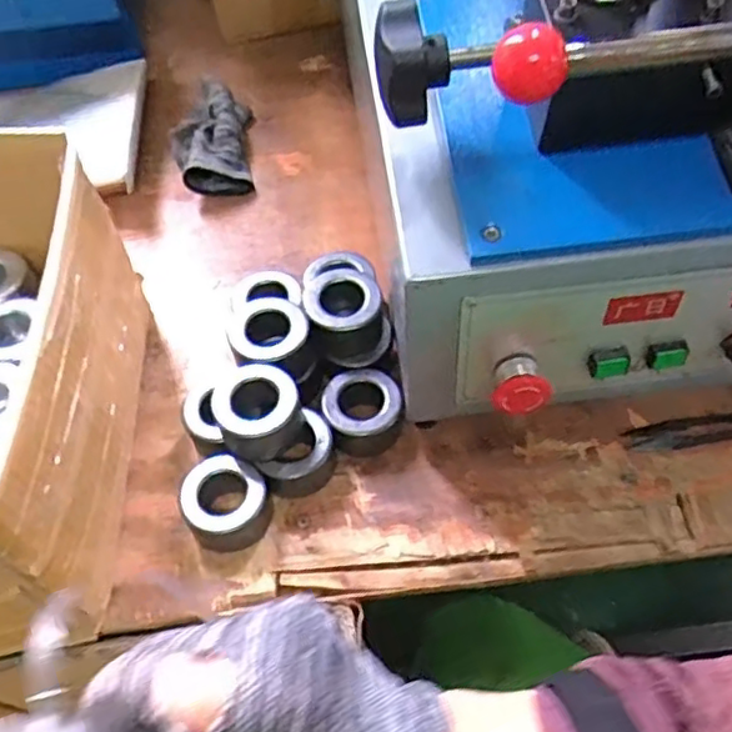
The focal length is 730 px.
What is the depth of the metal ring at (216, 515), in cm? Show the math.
Endpoints: (225, 453), (224, 552)
True size ~ 7.2 cm
Apparent size = sqrt((225 - 224)**2 + (552 - 453)**2) = 99 px
Distance = focal length * true size / apparent size = 730 * 7.2 / 99 = 53.1 cm
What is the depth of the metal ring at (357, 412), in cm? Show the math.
Endpoints: (361, 368), (361, 457)
True size ~ 6.9 cm
Apparent size = 457 - 368 = 89 px
Distance = focal length * true size / apparent size = 730 * 6.9 / 89 = 56.6 cm
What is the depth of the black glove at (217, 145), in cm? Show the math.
Endpoints: (213, 79), (213, 196)
True size ~ 12.0 cm
Apparent size = 196 - 79 = 117 px
Distance = focal length * true size / apparent size = 730 * 12.0 / 117 = 74.9 cm
